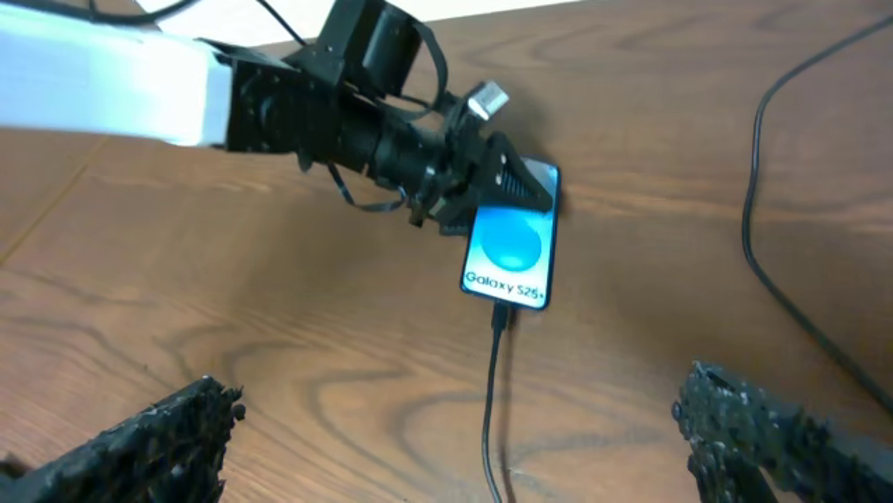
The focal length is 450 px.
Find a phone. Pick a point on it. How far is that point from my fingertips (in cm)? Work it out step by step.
Where the fingertips would meet: pixel (441, 415), depth ≈ 9.5 cm
Phone: pixel (509, 256), depth ≈ 39.4 cm
Forward = object depth - fingertip depth = 39.4 - 9.5 = 29.9 cm
Right of the fingertips ≈ 5.9 cm
Down from the fingertips ≈ -2.9 cm
Total distance = sqrt(forward^2 + right^2 + down^2) = sqrt(29.9^2 + 5.9^2 + (-2.9)^2) = 30.6 cm
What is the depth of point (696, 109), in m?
0.435
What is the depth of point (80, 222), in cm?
71.7
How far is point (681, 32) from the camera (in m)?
0.497
